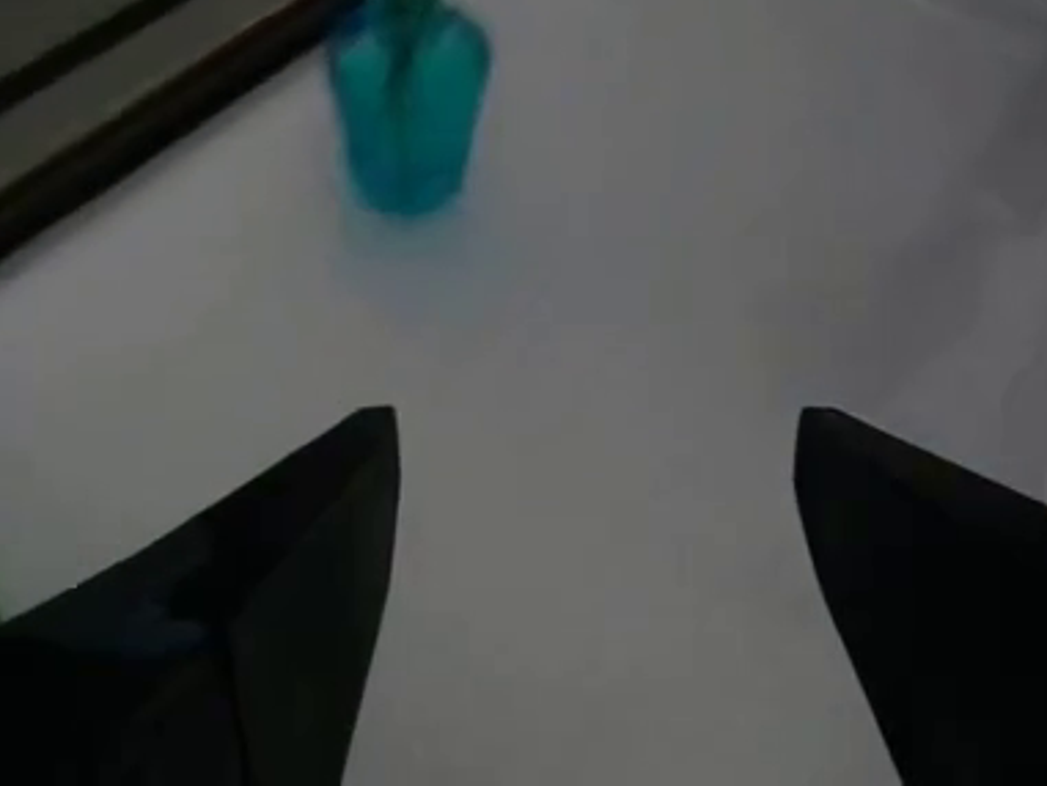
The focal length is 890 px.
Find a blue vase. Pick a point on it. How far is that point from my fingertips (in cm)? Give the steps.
Where the fingertips would meet: at (605, 456), depth ≈ 11.0 cm
Blue vase: at (410, 53), depth ≈ 35.7 cm
Ahead = object depth - fingertip depth = 35.7 - 11.0 = 24.7 cm
Right of the fingertips ≈ -5.5 cm
Down from the fingertips ≈ -11.8 cm
Straight-line distance = sqrt(ahead^2 + right^2 + down^2) = sqrt(24.7^2 + (-5.5)^2 + (-11.8)^2) = 27.9 cm
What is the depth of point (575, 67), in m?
0.493
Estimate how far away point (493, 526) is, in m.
0.339
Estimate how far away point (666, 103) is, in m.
0.484
